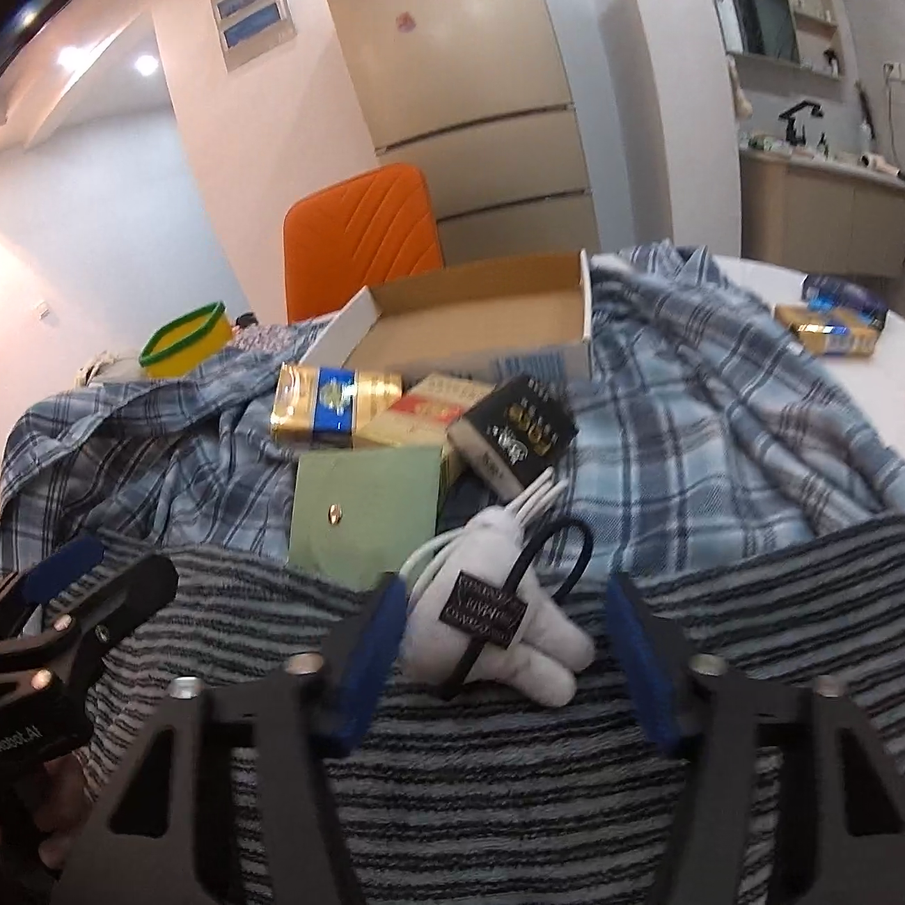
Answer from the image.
[request] In the photo, is the yellow tub at pixel (198, 334) right or left of the cardboard box at pixel (489, 321)?
[reply] left
[request] Given that the black label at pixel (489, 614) won't move, must the yellow tub at pixel (198, 334) go left or right to reach it?
[reply] right
[request] Judging by the image, which way, down or up, should the yellow tub at pixel (198, 334) go to reach the black label?
[reply] down
[request] So the gripper opens to 1.8 inches. Is the black label too wide for it? Reply YES or NO.
[reply] NO
[request] Which way, closer to the camera or farther from it, must the black label be carried to arrive at the cardboard box at pixel (489, 321)?
[reply] farther
